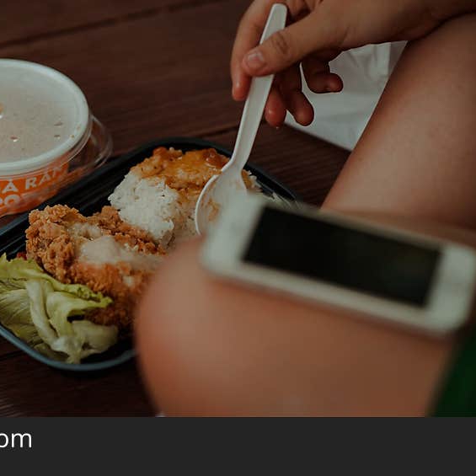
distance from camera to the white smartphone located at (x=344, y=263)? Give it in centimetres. 46.7 cm
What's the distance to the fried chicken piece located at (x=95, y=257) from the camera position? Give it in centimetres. 62.2 cm
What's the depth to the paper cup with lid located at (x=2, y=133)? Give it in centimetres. 70.1 cm
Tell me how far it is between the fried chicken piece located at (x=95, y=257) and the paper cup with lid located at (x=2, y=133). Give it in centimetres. 12.4 cm
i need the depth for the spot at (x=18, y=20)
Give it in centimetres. 86.6 cm
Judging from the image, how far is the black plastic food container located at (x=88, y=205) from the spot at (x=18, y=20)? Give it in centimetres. 23.8 cm
